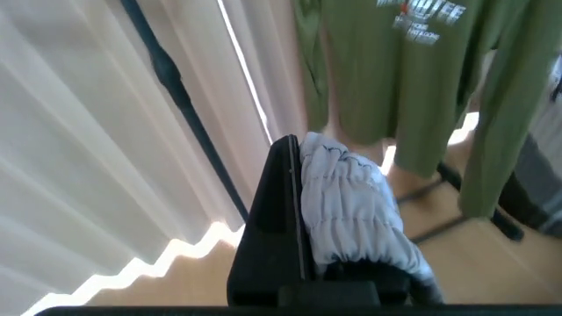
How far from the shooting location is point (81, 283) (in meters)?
1.088

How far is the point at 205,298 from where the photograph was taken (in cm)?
103.5

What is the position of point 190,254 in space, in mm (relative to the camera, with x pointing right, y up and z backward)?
(-352, -395, -1164)

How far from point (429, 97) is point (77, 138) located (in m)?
0.835

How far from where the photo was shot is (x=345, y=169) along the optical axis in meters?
0.089

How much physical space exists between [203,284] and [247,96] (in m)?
0.736

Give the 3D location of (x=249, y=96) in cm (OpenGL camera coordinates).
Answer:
(-7.5, 16.7, -78.2)

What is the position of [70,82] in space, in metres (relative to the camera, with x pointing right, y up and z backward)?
(-0.456, 0.168, -0.628)

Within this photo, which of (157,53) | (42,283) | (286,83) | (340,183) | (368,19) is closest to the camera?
(340,183)

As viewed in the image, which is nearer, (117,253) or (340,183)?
(340,183)

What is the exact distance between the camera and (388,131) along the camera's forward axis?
2.279 feet

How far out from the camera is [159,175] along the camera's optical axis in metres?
0.867

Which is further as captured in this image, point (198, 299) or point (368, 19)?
point (198, 299)

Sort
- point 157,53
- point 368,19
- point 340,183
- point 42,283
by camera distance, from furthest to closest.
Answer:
point 42,283
point 368,19
point 157,53
point 340,183

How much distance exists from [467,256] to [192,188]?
0.906 m

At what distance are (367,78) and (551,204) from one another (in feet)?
1.936

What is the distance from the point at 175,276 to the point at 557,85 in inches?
51.37

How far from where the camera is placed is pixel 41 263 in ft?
3.156

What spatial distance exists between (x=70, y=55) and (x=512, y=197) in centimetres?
122.2

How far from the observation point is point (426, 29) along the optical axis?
18.70 inches

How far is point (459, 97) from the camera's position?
1.768 ft

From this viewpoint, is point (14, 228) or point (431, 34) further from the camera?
point (14, 228)

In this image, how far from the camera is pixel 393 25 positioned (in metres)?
0.509
